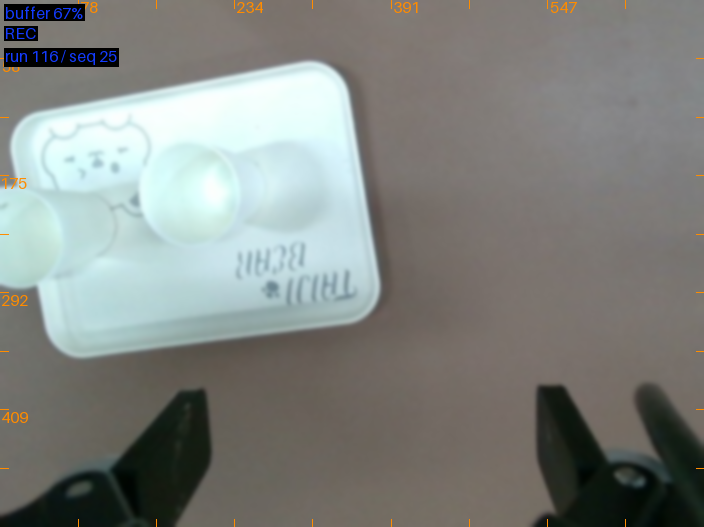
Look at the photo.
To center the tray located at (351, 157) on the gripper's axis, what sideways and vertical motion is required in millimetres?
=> left by 34 millimeters, up by 54 millimeters
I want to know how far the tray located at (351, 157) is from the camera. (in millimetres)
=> 467 millimeters
